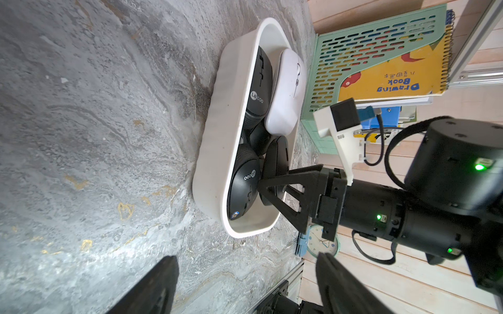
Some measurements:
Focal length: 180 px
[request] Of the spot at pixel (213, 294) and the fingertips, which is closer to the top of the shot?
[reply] The fingertips.
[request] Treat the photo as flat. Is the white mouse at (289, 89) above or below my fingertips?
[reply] Above.
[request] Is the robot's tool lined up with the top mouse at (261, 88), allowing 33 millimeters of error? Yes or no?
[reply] No.
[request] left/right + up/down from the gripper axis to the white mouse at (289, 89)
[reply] Right by 5.9 centimeters; up by 6.0 centimeters.
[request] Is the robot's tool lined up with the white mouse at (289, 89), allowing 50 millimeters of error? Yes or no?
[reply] No.
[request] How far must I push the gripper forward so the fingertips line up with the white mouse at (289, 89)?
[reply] Approx. 19.9 centimeters.
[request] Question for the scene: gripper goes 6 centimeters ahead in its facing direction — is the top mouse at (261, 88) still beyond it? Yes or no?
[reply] Yes.
